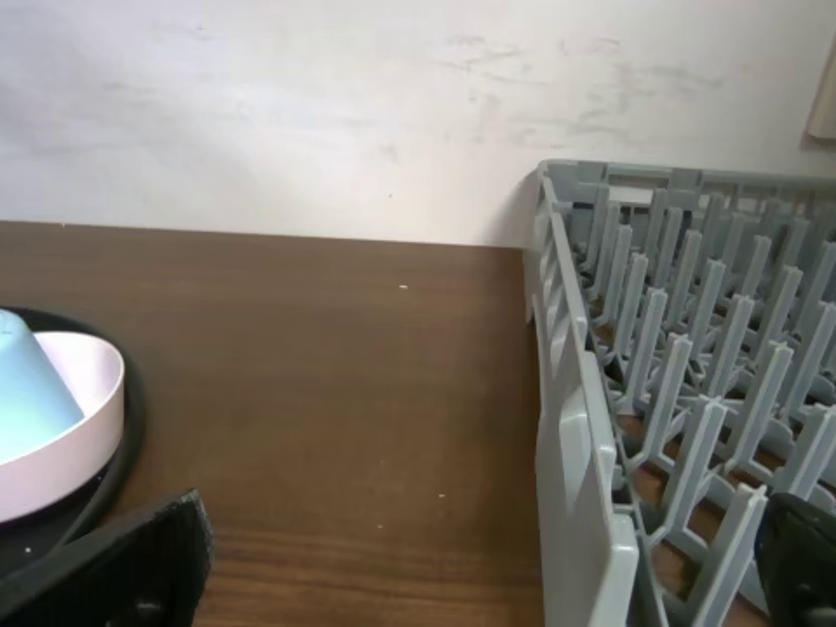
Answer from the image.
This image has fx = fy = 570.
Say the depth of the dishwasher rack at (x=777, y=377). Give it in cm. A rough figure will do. Around 30 cm
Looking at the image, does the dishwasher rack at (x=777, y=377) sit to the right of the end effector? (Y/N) Y
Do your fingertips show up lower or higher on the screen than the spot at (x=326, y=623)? Higher
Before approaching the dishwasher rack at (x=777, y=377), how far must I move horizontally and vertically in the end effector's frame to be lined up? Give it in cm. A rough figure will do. Right: 16 cm and down: 9 cm
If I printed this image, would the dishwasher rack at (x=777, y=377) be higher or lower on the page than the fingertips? Higher
